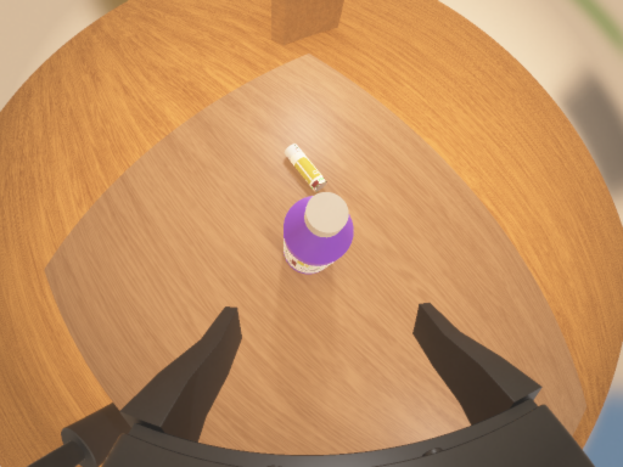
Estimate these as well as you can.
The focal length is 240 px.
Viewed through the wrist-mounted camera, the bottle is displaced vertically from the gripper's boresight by 1.4 inches up.
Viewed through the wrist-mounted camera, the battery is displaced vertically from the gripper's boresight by 3.1 inches up.
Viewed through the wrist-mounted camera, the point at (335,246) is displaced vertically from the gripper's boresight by 0.5 inches up.
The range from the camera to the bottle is 6.4 inches.
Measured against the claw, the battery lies left.
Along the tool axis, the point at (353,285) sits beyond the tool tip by 7.0 inches.
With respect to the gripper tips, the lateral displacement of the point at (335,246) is 0.4 inches right.
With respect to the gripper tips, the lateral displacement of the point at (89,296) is 13.2 inches left.
